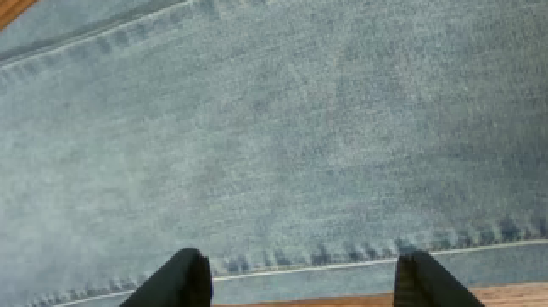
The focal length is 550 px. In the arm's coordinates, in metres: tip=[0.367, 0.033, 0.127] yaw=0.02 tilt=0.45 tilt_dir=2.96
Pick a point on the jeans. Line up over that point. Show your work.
Jeans: pixel (394, 53)
Spot straight below the gripper: (454, 60)
Offset right in the image ~ -0.024 m
Offset up in the image ~ -0.001 m
Image right, in the arm's axes = (cos(yaw), sin(yaw)) = (cos(0.02), sin(0.02)) = (1.000, 0.020)
Image up, in the arm's axes = (-sin(yaw), cos(yaw)) = (-0.020, 1.000)
Move = offset right * image right + offset up * image up = -0.024 * (1.000, 0.020) + (-0.001) * (-0.020, 1.000) = (-0.024, -0.001) m
New position = tip + move = (0.367, 0.033) + (-0.024, -0.001) = (0.343, 0.032) m
Length of the move = sqrt((-0.024)**2 + (-0.001)**2) = 0.024 m
Lined up before moving (within 0.02 m)? 0.024 >= 0.02, so no
